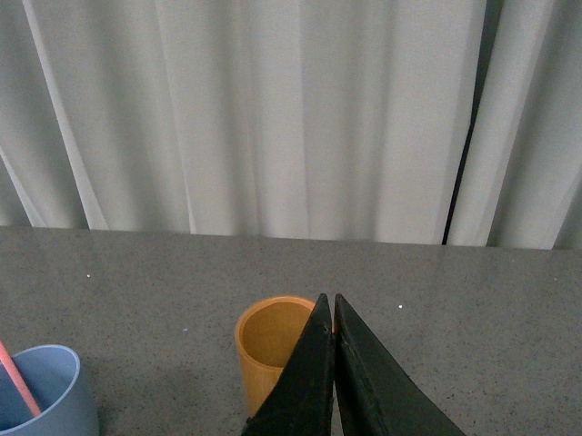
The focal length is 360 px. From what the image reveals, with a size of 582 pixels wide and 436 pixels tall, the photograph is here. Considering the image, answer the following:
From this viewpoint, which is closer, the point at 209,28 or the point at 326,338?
the point at 326,338

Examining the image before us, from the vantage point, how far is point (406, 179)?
0.567 metres

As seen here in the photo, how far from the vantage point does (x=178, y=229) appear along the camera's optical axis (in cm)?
69.2

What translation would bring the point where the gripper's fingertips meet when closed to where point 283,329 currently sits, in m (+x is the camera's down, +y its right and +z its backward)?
(0.074, -0.016, -0.226)

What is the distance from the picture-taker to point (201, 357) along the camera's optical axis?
1.376 ft

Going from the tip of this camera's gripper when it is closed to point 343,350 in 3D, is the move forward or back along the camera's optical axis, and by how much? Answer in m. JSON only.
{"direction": "back", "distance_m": 0.023}

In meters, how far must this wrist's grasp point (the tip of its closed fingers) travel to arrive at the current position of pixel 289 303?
0.220

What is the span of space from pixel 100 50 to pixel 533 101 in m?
0.631

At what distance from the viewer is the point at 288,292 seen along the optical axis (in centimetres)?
51.5

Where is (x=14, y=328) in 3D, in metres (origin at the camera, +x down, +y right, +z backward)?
(0.137, -0.360, -0.465)

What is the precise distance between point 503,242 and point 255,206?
1.456ft

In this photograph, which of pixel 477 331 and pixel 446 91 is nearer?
pixel 477 331

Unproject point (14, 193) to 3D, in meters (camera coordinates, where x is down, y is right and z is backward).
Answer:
(-0.055, -0.519, -0.669)

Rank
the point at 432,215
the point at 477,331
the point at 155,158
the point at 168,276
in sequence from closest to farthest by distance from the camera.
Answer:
the point at 477,331 < the point at 168,276 < the point at 432,215 < the point at 155,158

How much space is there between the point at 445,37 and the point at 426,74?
0.048 metres

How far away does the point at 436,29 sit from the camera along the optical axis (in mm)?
457

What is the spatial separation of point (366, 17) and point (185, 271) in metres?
0.449

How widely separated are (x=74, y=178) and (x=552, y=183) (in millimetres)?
810

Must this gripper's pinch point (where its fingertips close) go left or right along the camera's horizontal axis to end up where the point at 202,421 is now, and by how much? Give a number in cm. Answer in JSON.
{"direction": "left", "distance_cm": 9.6}

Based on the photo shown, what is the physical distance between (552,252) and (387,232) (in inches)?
10.54

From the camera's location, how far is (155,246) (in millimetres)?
625

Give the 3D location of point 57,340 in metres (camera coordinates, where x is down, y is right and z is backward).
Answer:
(0.147, -0.292, -0.447)

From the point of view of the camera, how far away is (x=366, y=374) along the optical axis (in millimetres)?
69

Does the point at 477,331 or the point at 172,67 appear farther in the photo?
the point at 172,67

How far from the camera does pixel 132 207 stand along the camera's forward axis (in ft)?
2.159

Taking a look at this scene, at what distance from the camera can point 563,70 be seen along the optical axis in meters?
0.488

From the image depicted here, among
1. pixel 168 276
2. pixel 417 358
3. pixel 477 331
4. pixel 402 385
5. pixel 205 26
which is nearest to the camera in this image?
pixel 402 385
